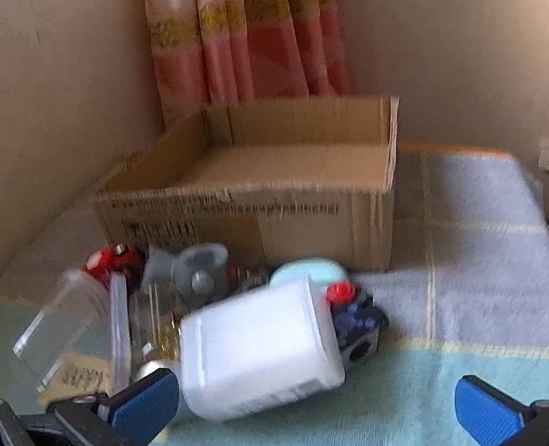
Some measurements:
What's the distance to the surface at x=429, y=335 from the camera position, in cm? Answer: 27.0 cm.
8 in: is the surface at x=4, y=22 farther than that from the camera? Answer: Yes.
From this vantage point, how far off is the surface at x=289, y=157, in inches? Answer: 20.3 in.
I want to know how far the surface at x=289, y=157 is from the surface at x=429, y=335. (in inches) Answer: 12.0 in.
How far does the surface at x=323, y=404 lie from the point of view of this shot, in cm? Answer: 23.9 cm.
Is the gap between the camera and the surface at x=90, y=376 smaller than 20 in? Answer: Yes.
